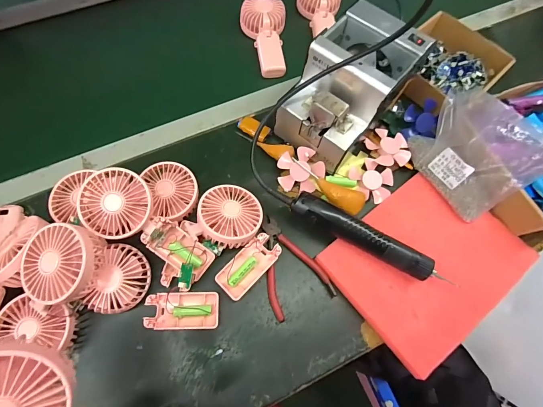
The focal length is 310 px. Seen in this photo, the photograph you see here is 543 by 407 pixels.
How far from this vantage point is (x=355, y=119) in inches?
17.71

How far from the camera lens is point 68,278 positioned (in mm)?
334

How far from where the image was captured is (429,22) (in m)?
0.607

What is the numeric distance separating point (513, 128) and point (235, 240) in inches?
14.86

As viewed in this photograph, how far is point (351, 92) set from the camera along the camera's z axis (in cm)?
43.4

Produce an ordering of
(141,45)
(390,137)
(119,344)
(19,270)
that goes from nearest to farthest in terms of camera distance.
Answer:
(19,270)
(119,344)
(390,137)
(141,45)

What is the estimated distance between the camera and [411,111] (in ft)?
1.727

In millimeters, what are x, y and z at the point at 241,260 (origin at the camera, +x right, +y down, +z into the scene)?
(-42, 79, 430)

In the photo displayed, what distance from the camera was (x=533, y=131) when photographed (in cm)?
40.4

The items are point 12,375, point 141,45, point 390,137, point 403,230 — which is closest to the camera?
point 12,375

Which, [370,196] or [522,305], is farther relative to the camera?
[522,305]

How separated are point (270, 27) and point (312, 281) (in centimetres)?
47.3

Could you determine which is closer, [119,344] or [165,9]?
[119,344]

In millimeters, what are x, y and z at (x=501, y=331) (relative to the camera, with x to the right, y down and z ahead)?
(462, 259, 665)

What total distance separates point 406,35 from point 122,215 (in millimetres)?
441

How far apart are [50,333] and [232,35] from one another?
2.219ft

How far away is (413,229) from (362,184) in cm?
9.9

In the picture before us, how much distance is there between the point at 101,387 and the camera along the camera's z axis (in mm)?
368

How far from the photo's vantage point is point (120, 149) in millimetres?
492

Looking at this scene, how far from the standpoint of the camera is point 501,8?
0.678 metres

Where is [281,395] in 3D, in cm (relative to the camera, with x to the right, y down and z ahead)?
(1.1, 23.5, 38.2)

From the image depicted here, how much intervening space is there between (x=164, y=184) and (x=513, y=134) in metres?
0.456

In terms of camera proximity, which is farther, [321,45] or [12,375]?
[321,45]
